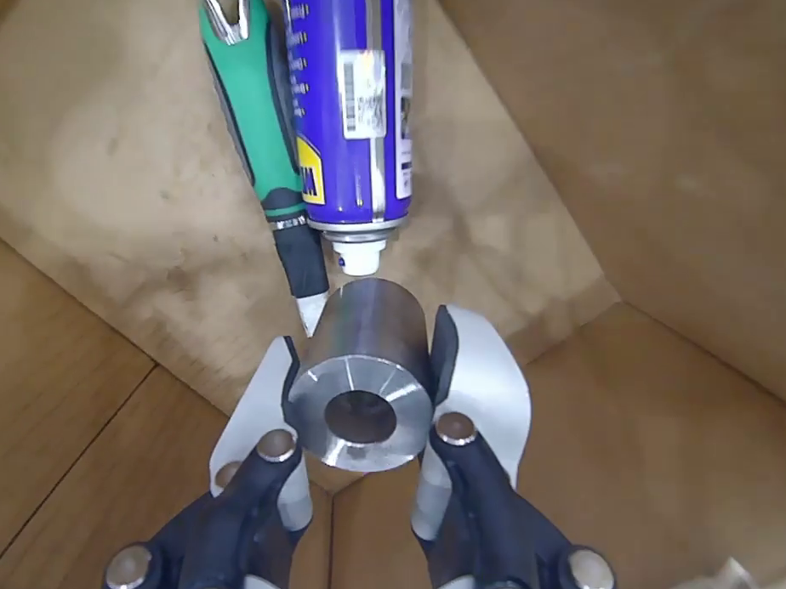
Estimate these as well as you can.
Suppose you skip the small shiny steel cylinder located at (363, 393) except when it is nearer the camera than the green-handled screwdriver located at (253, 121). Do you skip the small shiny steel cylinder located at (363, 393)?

No.

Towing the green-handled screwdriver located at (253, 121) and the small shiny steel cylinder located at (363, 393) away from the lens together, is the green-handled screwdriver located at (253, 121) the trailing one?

No.

